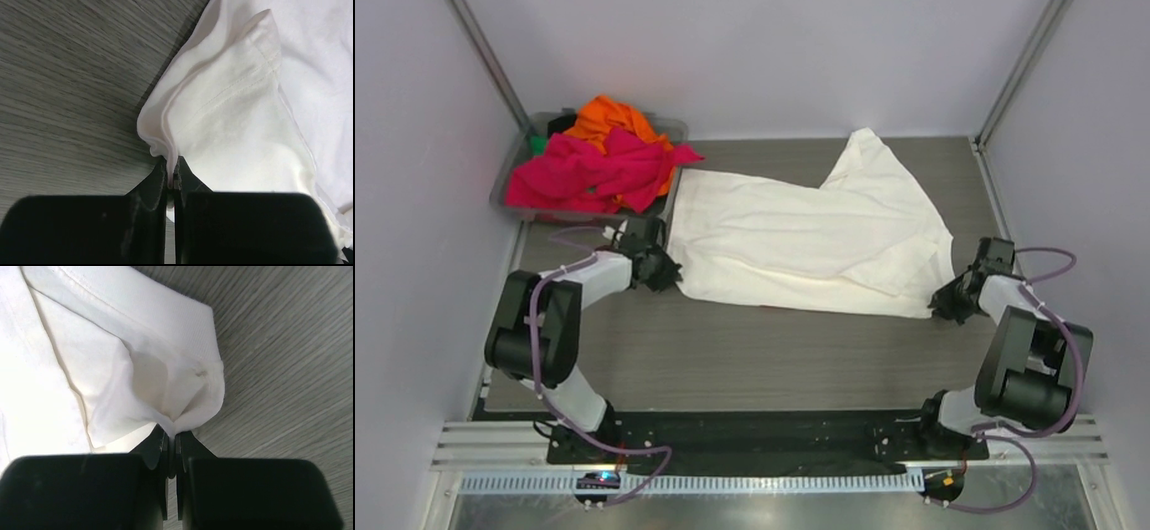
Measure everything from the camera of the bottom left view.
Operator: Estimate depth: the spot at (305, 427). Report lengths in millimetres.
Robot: 122 millimetres
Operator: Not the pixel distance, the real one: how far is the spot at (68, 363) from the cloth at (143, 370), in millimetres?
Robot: 61 millimetres
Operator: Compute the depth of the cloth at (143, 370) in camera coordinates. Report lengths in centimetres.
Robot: 13.9 centimetres
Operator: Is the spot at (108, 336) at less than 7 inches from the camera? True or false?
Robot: true
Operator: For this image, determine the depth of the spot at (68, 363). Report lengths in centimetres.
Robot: 15.6 centimetres
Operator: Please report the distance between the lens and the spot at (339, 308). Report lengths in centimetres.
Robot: 9.0 centimetres
